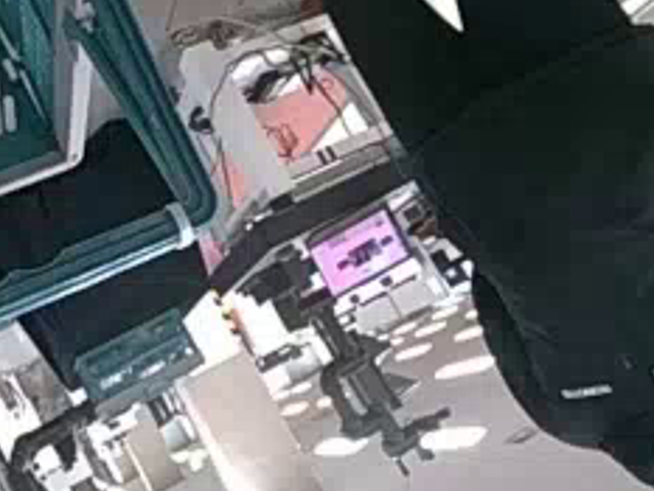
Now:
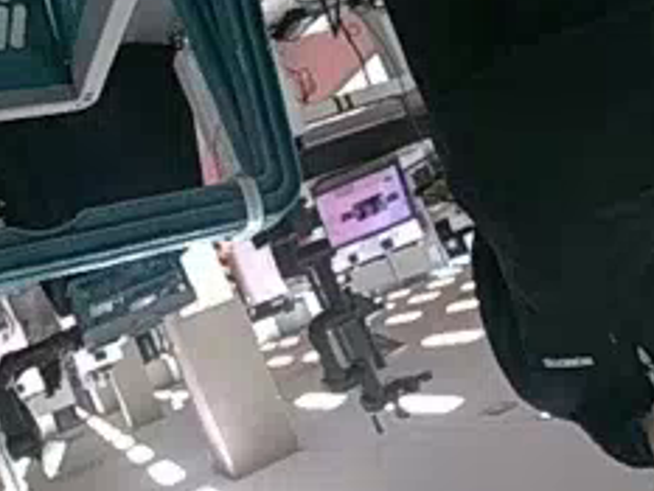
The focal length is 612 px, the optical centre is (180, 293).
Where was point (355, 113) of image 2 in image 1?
[338, 163]
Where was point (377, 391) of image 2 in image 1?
[397, 434]
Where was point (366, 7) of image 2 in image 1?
[335, 63]
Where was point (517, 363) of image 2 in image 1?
[535, 396]
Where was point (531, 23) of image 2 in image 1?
[497, 69]
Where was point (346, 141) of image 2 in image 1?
[334, 191]
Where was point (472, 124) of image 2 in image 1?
[455, 169]
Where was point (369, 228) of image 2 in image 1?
[366, 273]
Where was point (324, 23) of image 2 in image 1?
[298, 82]
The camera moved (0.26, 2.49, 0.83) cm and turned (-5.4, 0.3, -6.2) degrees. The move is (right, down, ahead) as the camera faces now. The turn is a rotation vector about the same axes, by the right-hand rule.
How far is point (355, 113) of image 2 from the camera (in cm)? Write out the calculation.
Match in image 1: (338, 163)
Lens distortion: small
Corrected for the turn = (338, 163) rotated by (5.4, -0.3, 6.2) degrees = (355, 120)
Disparity in y = 120 − 113 = 7 px, too small to triangulate
Estimated depth ≈ 193.1 cm
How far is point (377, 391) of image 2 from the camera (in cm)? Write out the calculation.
Match in image 1: (397, 434)
Lens distortion: small
Corrected for the turn = (397, 434) rotated by (5.4, -0.3, 6.2) degrees = (376, 396)
Disparity in y = 396 − 391 = 5 px, too small to triangulate
Estimated depth ≈ 217.3 cm
